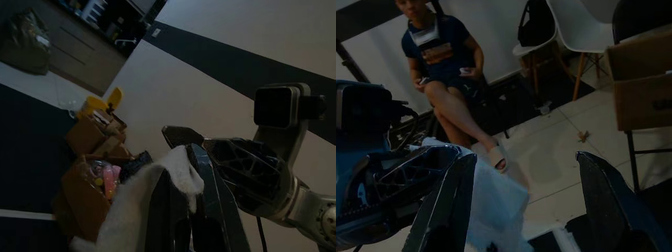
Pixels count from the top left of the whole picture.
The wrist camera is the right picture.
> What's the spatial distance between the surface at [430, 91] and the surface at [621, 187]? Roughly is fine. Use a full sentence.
Measured in 3D, the distance from the surface at [430, 91] to the surface at [621, 187] is 116 cm.
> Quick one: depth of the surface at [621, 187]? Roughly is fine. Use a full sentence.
The image puts the surface at [621, 187] at a depth of 8 cm.
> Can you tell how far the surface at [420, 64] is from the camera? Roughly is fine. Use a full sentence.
The distance from the camera to the surface at [420, 64] is 147 cm.
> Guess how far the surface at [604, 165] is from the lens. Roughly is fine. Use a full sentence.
From the look of it, the surface at [604, 165] is 9 cm from the camera.
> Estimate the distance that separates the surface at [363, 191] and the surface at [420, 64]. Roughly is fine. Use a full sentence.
In the real scene, the surface at [363, 191] and the surface at [420, 64] are separated by 146 cm, point to point.
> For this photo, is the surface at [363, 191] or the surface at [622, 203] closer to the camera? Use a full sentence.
Of the surface at [363, 191] and the surface at [622, 203], the camera is closer to the surface at [622, 203].
